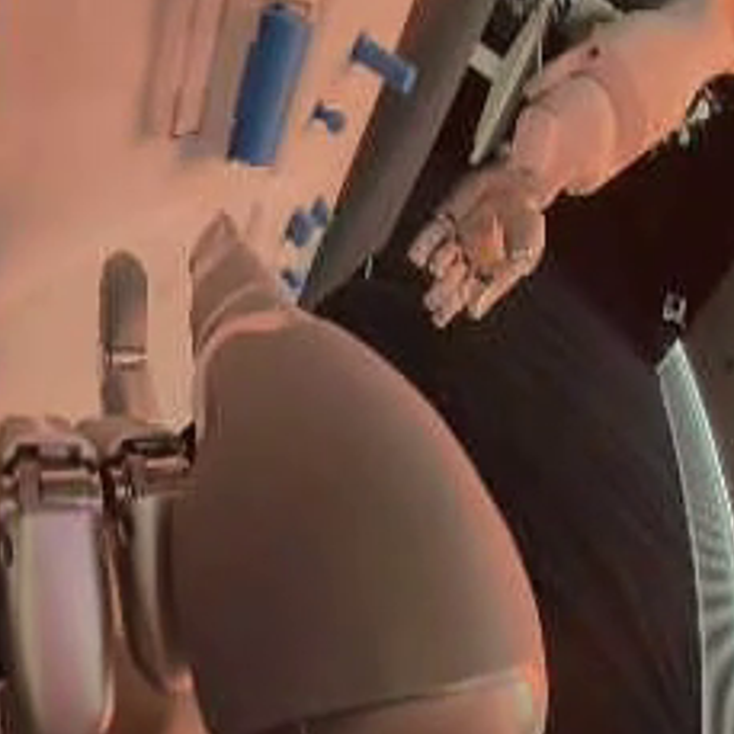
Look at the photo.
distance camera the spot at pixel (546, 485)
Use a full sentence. The distance from the camera to the spot at pixel (546, 485) is 54.7 in.
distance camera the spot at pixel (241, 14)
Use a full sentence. The distance from the camera to the spot at pixel (241, 14) is 6.6 in.
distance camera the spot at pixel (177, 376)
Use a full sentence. The distance from the camera to the spot at pixel (177, 376) is 12.0 in.
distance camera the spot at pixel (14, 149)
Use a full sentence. The distance from the camera to the spot at pixel (14, 149) is 4.0 in.
